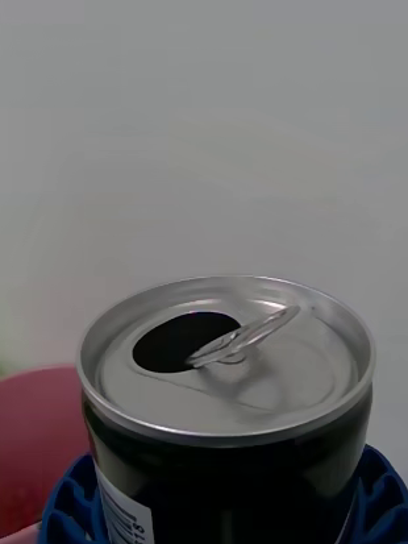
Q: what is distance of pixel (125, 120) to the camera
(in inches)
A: 11.3 inches
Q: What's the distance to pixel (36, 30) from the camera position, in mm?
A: 293 millimetres
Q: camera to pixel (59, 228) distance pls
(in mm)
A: 352 millimetres
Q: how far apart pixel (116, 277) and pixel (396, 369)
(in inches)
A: 7.2 inches
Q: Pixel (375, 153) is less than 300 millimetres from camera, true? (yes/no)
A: yes
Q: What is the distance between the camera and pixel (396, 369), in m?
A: 0.264 metres
